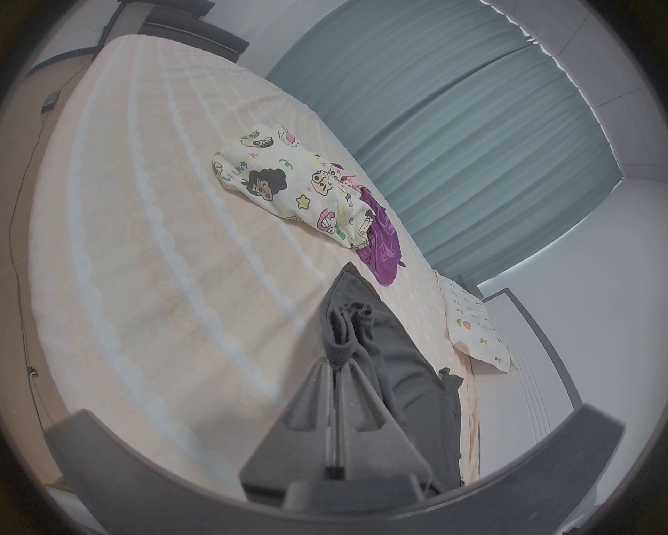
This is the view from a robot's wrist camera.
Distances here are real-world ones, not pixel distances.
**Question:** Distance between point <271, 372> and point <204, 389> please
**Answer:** They're about 6.1 cm apart.

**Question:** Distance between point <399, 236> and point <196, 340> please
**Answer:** They're about 89.1 cm apart.

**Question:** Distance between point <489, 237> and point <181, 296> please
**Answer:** They're about 184.4 cm apart.

